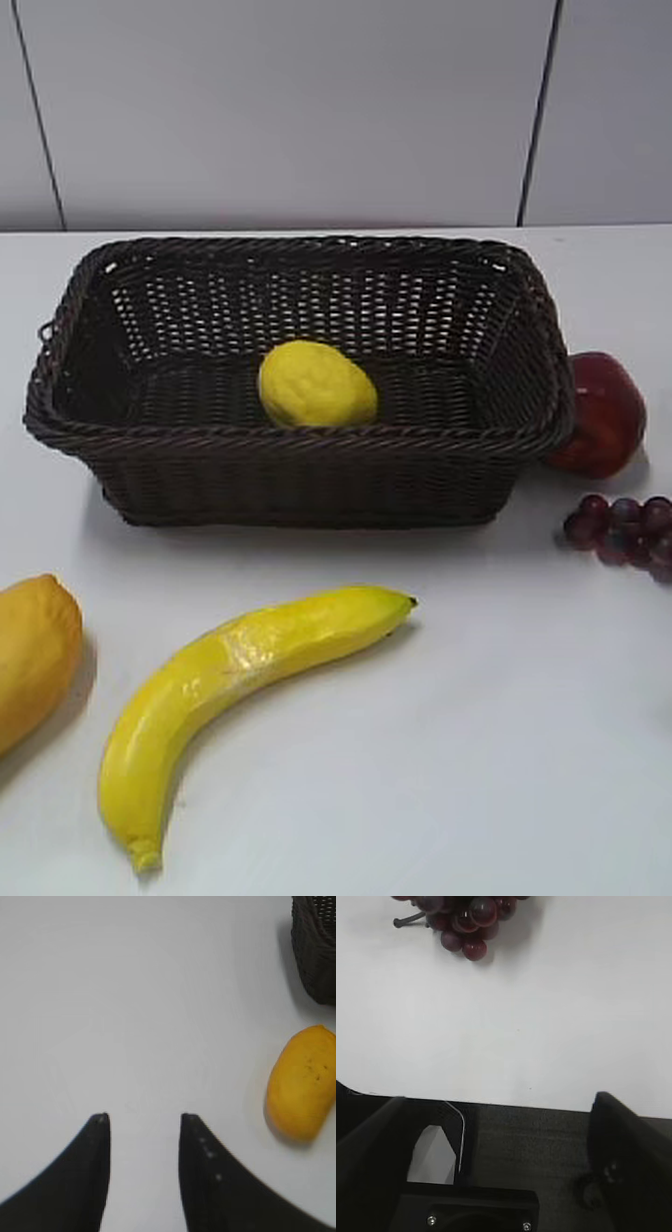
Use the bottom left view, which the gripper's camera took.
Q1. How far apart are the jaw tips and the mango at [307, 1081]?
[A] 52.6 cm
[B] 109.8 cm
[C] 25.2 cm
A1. [C]

